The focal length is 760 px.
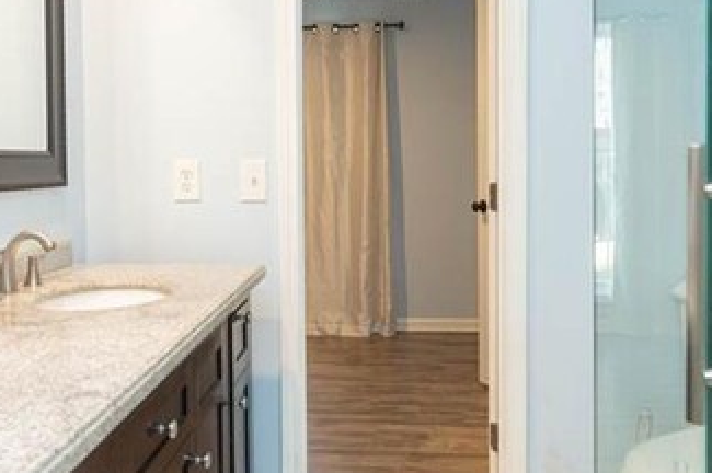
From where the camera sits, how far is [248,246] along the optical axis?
2245 millimetres

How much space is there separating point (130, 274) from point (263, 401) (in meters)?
0.65

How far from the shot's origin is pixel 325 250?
4883mm

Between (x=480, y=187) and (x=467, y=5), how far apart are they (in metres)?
1.65

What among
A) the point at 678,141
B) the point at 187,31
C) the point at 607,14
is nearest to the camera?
the point at 678,141

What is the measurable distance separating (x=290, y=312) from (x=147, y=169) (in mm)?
605

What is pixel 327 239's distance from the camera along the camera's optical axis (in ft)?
16.0

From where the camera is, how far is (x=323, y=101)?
481 centimetres

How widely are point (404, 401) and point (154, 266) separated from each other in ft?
6.20

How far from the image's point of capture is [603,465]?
175 cm

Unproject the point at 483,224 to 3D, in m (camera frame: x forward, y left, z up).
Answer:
(3.68, -0.60, 0.06)

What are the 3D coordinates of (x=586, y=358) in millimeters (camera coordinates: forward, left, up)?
(2274, -660, -348)

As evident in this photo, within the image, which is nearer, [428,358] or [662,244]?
[662,244]

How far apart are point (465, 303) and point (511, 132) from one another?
2.97 meters

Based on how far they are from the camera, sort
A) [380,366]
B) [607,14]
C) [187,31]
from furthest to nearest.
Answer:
[380,366] → [187,31] → [607,14]

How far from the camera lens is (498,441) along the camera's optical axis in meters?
2.38

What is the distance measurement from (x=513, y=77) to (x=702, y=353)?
124 cm

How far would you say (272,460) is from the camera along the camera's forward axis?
2312 mm

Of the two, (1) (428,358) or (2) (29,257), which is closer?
(2) (29,257)

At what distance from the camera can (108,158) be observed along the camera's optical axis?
2.23 metres

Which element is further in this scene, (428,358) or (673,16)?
(428,358)

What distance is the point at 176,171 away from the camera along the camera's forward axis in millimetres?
2226

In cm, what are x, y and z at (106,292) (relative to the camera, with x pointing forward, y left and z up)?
(176, 59, -13)
